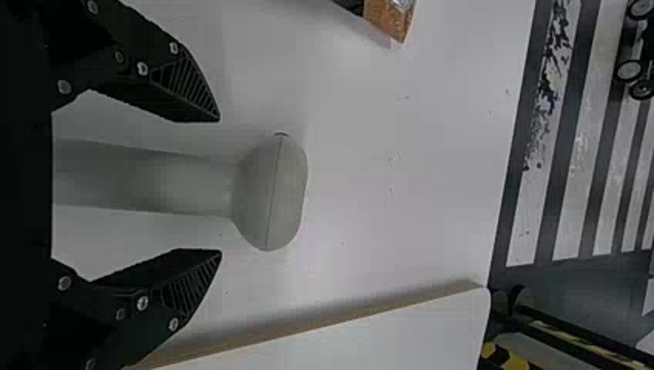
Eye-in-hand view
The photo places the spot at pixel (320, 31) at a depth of 0.253m.
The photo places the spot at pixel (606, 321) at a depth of 3.716m.
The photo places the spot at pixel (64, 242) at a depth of 0.176m.
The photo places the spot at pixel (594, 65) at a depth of 2.540m.
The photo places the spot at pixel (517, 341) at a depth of 2.003m.
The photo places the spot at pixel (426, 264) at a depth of 0.367m.
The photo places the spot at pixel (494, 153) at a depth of 0.423m.
